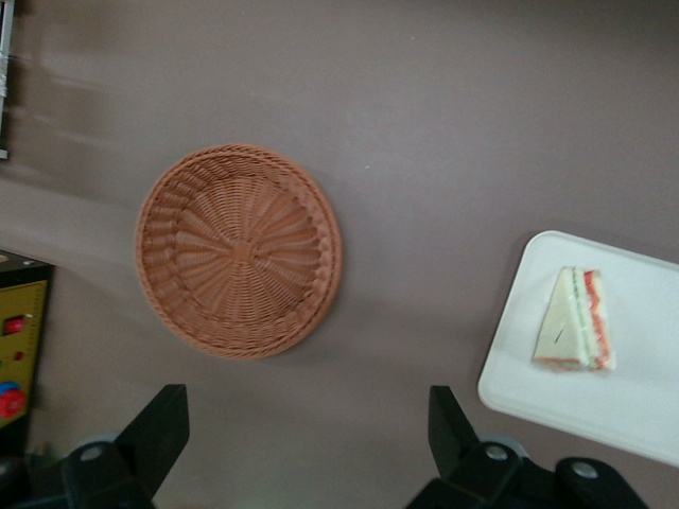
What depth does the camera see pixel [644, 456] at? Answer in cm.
58.3 cm
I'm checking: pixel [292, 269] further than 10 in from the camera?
yes
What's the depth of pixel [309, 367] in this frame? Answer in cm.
62.3 cm
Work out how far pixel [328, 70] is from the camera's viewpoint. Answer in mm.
573 mm
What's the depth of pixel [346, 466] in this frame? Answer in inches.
25.0 in
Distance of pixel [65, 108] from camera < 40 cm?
no
